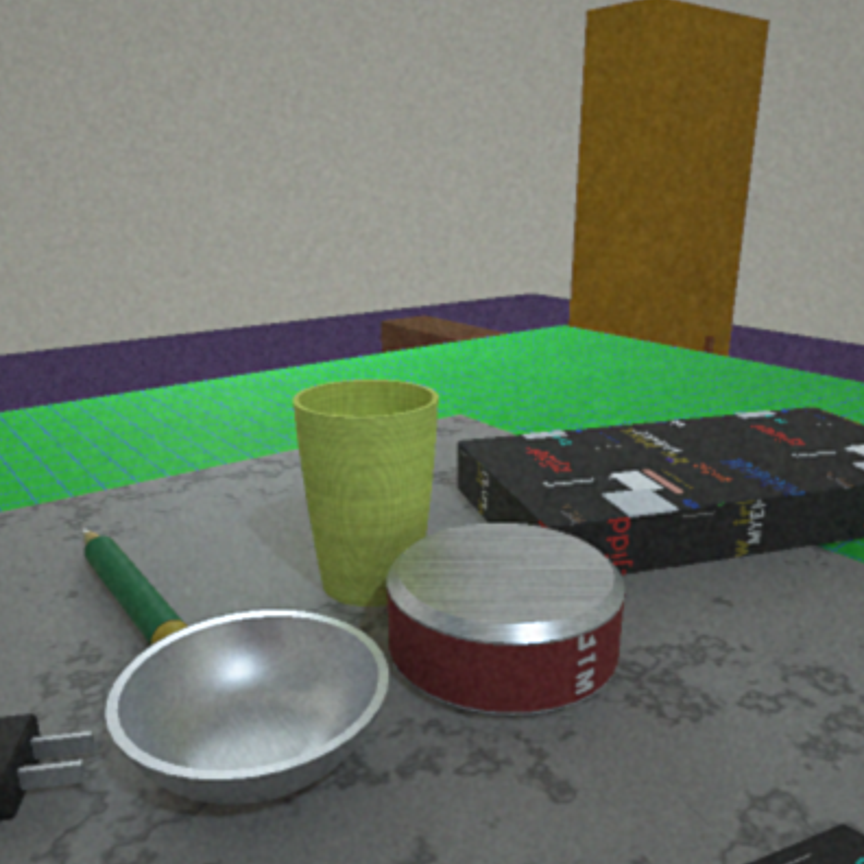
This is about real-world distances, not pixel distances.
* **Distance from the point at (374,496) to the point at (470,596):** 2.4in
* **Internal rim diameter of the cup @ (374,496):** 2.1in
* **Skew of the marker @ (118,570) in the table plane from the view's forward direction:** 37°
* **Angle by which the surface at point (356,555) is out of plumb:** 7°
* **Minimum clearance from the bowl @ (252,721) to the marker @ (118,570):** 0.7in
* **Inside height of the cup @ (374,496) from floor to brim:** 3.2in
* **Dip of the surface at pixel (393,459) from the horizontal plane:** 86°
